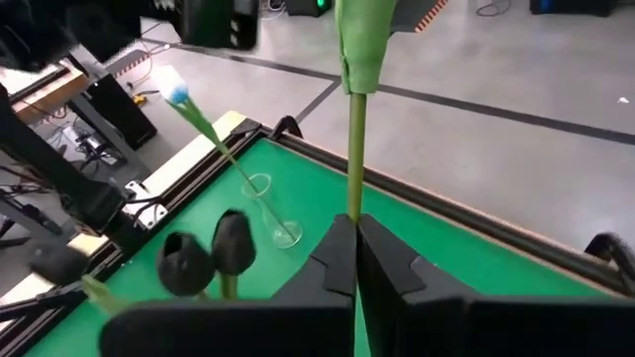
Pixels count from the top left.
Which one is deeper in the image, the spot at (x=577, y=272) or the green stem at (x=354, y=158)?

The spot at (x=577, y=272)

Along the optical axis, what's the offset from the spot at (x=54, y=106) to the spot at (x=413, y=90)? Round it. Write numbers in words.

Fifty-eight centimetres

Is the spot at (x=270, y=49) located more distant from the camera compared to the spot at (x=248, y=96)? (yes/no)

Yes

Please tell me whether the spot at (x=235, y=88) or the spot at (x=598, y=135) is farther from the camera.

The spot at (x=235, y=88)

